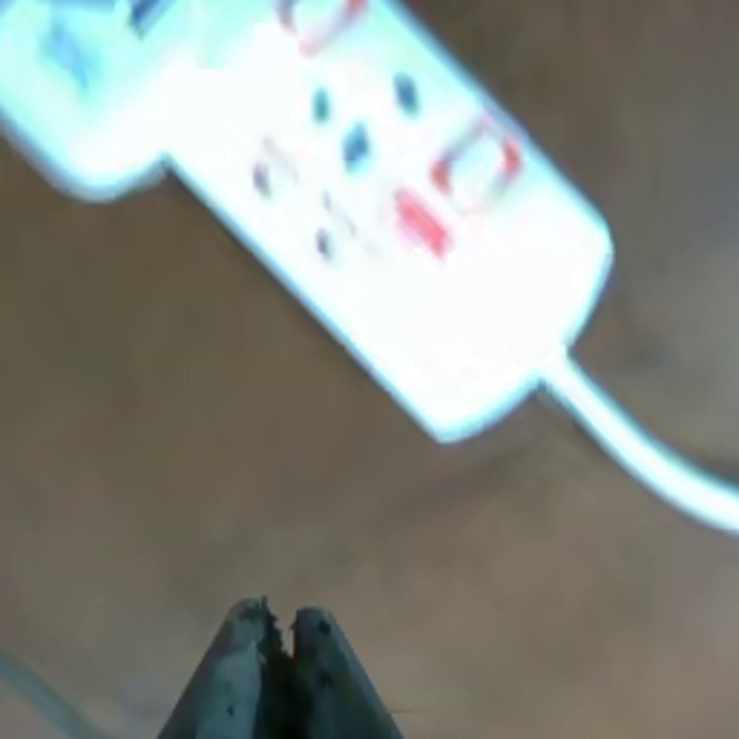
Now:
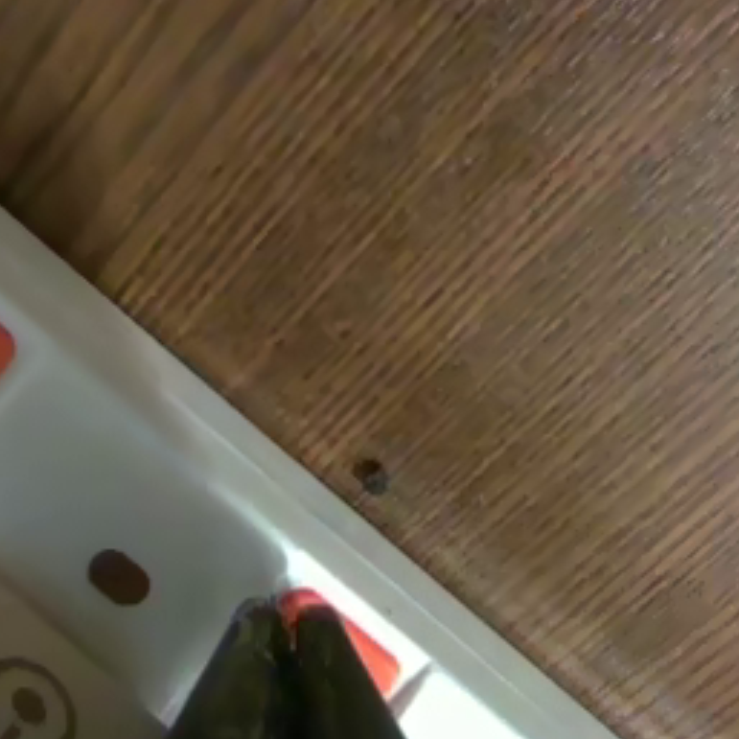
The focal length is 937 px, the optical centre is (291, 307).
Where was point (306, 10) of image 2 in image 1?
out of view
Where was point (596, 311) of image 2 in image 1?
out of view
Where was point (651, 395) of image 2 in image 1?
out of view
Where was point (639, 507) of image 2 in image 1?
out of view
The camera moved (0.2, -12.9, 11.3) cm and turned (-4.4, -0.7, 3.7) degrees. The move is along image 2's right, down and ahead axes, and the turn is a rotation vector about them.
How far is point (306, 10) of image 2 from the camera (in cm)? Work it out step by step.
In image 1: out of view, so can't triangulate
Depth ≈ 10.7 cm
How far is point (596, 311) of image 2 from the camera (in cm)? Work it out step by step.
In image 1: out of view, so can't triangulate
Depth ≈ 11.1 cm
